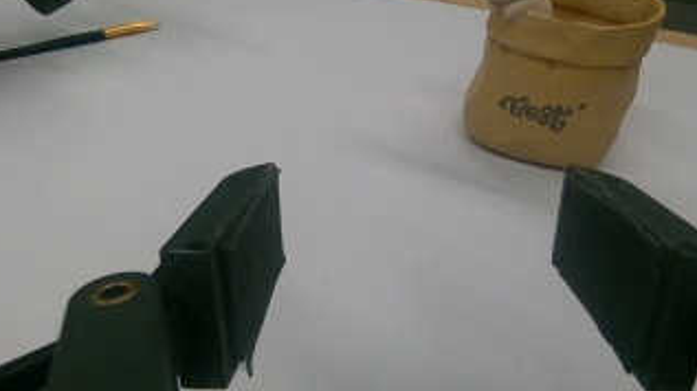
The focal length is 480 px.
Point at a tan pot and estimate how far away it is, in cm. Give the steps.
Location: (550, 91)
Endpoints: (487, 43), (635, 92)
Apparent size = √((635 - 487)² + (92 - 43)²) = 156 px
Physical size ≈ 7.2 cm
Distance = focal length × physical size / apparent size = 480 × 7.2 / 156 = 22.2 cm
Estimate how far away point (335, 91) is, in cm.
31.5
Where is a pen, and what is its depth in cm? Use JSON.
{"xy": [119, 31], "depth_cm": 39.0}
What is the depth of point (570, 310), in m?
0.180
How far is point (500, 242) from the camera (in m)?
0.208
